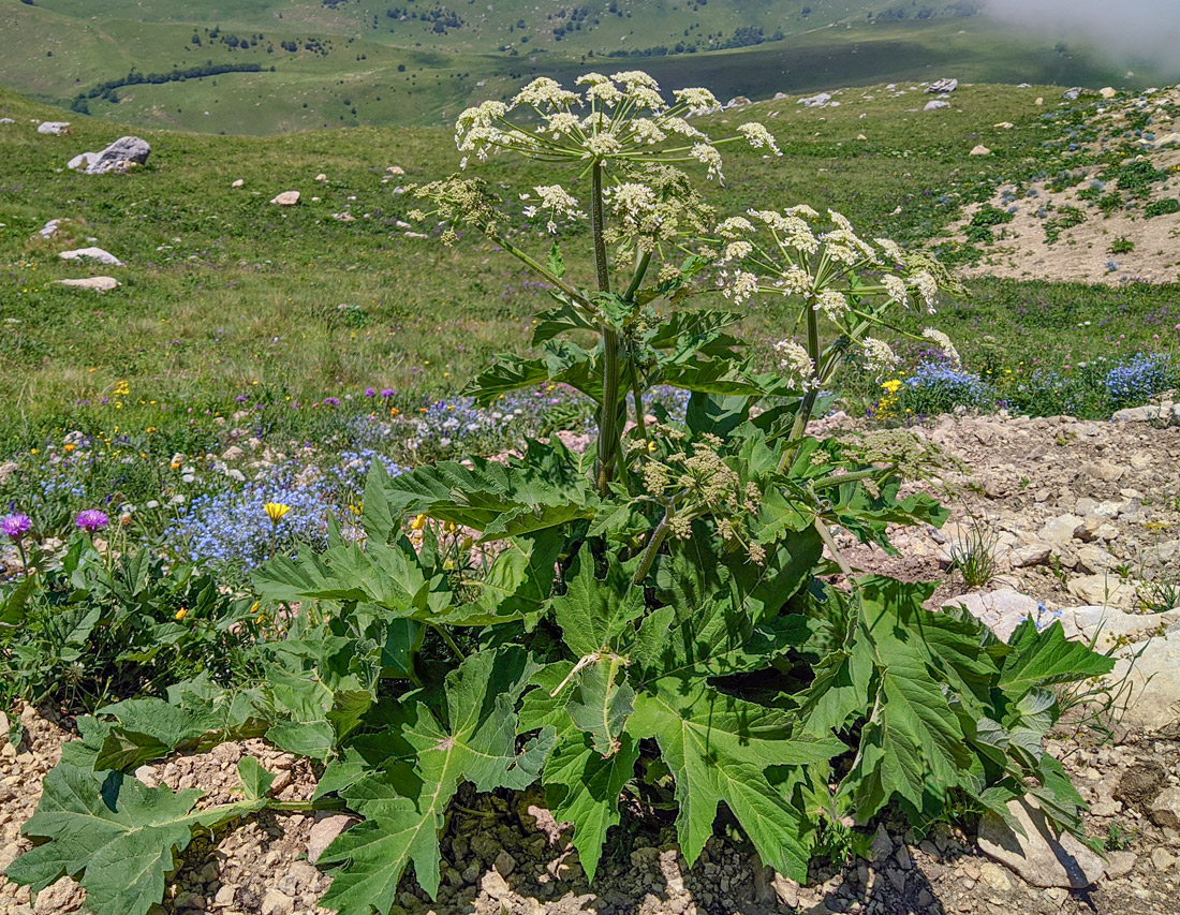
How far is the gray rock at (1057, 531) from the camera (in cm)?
407.8
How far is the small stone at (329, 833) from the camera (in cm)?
249.8
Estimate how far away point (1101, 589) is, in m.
3.650
